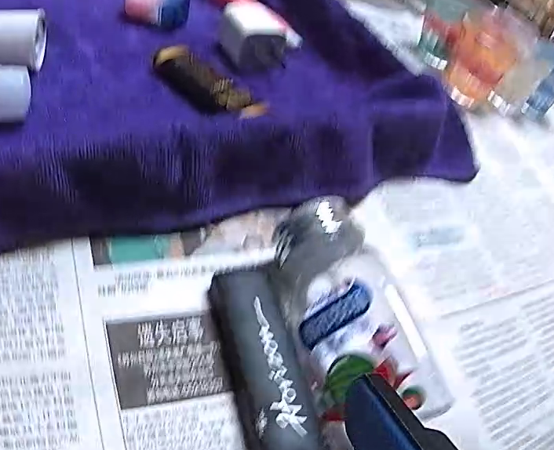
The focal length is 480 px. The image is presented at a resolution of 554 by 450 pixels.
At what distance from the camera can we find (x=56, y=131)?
178mm

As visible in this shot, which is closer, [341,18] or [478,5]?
[341,18]

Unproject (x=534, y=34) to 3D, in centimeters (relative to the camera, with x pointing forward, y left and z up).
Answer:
(35.0, -23.2, 15.7)

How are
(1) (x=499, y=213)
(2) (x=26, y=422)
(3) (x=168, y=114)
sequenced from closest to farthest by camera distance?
1. (2) (x=26, y=422)
2. (3) (x=168, y=114)
3. (1) (x=499, y=213)

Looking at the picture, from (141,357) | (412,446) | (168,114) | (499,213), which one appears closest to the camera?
(412,446)

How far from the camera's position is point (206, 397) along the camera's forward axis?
13.7 cm

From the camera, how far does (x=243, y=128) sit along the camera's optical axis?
0.541ft

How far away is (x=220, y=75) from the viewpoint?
21.8 cm

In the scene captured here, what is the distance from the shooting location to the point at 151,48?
0.236 meters

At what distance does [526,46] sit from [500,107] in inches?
2.21

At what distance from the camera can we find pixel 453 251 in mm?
216

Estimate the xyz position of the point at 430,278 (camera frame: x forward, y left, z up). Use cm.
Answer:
(20.0, -6.7, -2.2)

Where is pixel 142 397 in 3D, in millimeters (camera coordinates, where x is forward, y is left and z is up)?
(130, 37, -51)

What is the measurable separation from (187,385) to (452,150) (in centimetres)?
19.1

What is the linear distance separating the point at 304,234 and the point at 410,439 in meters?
0.082

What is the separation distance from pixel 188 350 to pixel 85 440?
0.141 ft

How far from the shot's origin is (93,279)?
14.8 cm

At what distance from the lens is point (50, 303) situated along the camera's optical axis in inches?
5.39

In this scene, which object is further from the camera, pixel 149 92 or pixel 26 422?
pixel 149 92

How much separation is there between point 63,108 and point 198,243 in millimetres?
87

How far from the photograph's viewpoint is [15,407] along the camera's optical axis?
0.374 feet

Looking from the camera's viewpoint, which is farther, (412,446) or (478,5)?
(478,5)

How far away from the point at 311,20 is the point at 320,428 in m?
0.240
